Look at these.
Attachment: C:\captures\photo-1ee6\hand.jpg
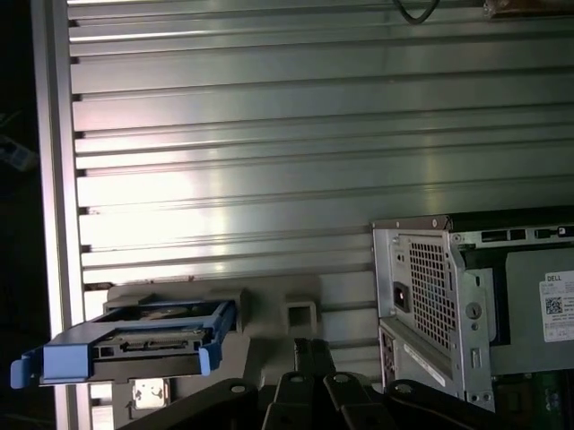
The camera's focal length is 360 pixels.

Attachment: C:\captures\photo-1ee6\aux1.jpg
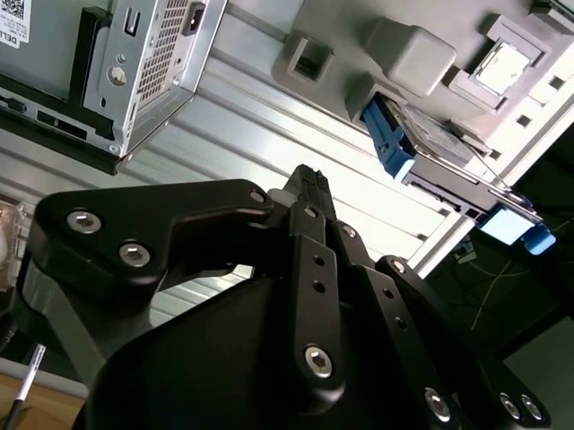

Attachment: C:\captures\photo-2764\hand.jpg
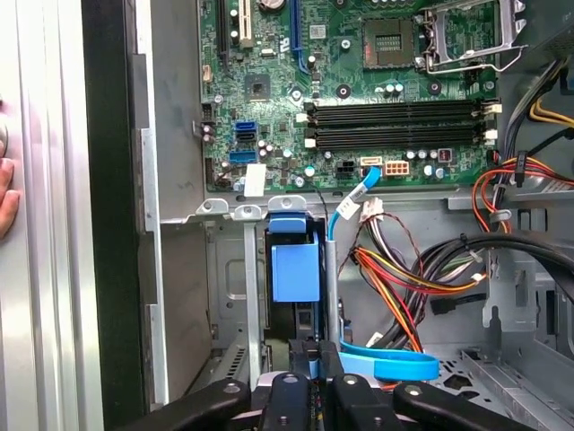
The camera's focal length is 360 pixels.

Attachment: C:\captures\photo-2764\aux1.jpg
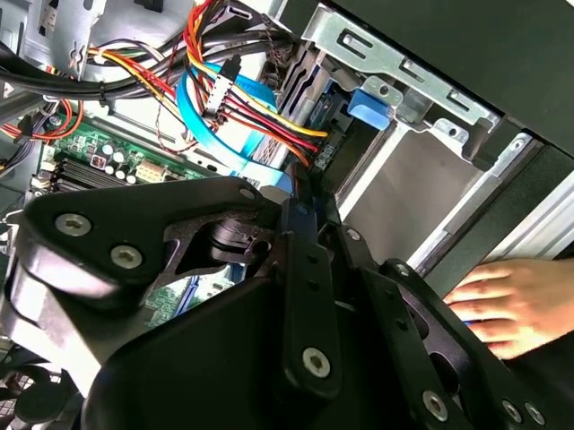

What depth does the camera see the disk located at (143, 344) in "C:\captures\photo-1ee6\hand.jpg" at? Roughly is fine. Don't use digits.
eight inches
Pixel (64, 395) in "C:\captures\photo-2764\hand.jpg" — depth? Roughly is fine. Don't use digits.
thirteen inches
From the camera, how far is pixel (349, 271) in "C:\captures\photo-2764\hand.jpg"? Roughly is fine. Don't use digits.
twelve inches
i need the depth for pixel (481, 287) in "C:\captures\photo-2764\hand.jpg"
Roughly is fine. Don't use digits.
twelve inches
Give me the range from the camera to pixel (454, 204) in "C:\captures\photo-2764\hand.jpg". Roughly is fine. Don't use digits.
twelve inches
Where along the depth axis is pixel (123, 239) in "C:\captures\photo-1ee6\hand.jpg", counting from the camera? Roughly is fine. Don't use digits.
fourteen inches
